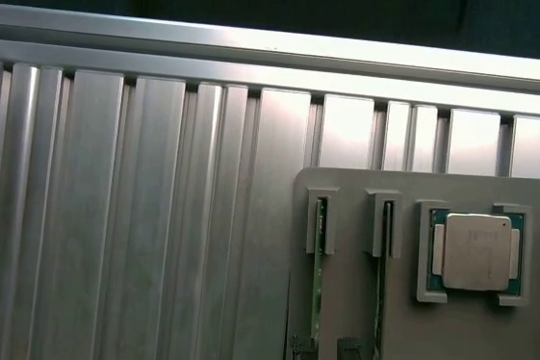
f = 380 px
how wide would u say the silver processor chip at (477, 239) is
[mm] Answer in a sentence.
The width across the silver processor chip at (477, 239) works out to 38 millimetres.
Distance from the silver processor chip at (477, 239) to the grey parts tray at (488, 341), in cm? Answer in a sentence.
The silver processor chip at (477, 239) lies at a distance from the grey parts tray at (488, 341) of about 6.5 centimetres.
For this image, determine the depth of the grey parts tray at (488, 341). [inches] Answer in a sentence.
The grey parts tray at (488, 341) sits 8.9 inches from the camera.
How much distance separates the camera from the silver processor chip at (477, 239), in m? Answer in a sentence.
The distance from the camera to the silver processor chip at (477, 239) is 0.213 metres.
